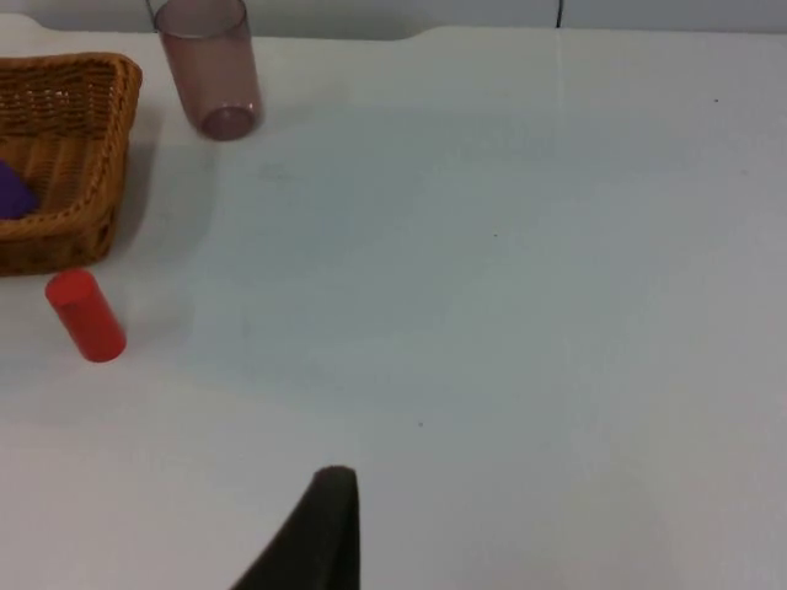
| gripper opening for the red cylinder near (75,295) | 1.0 in |
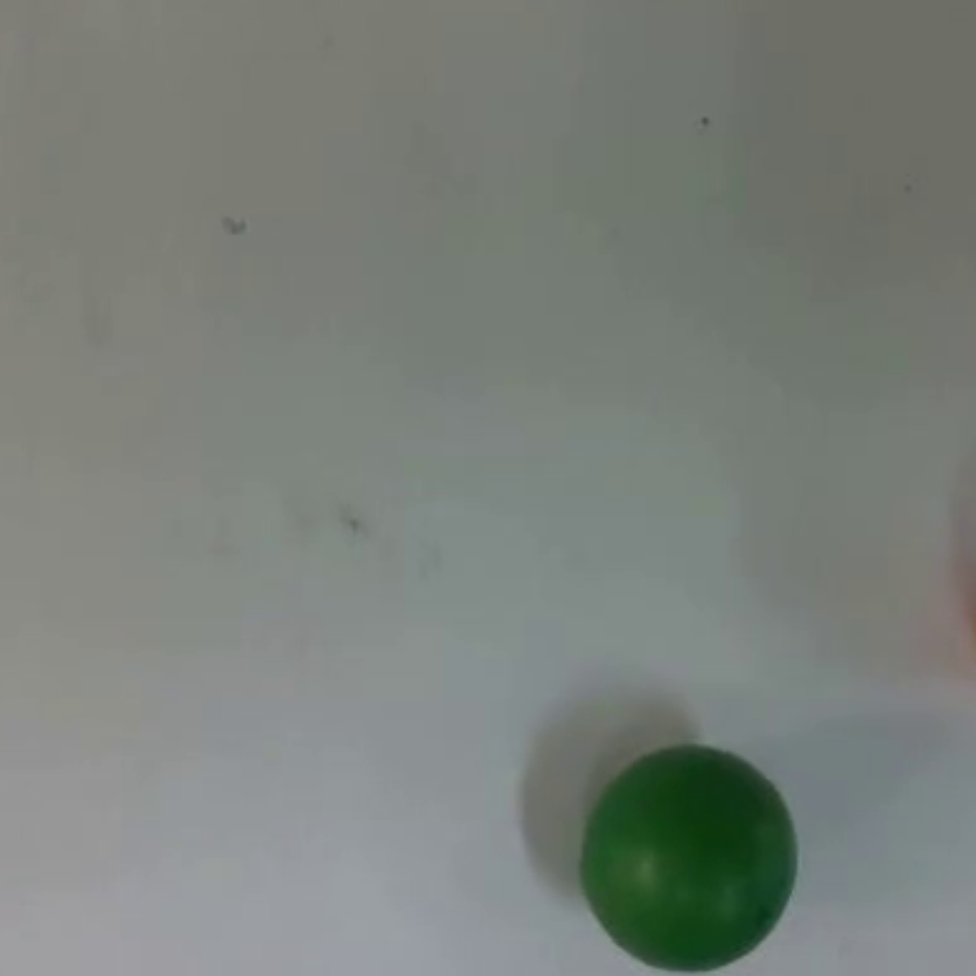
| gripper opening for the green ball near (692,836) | 1.7 in |
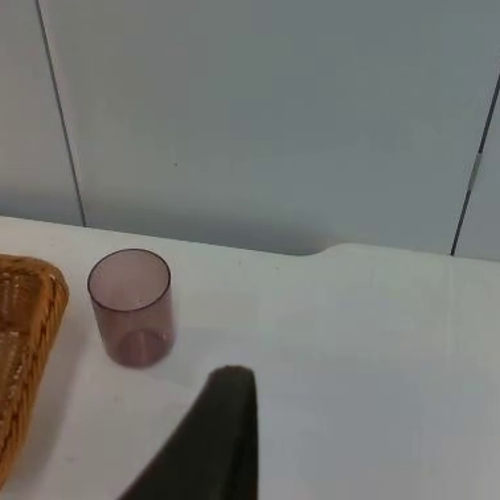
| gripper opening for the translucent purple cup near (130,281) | 2.4 in |
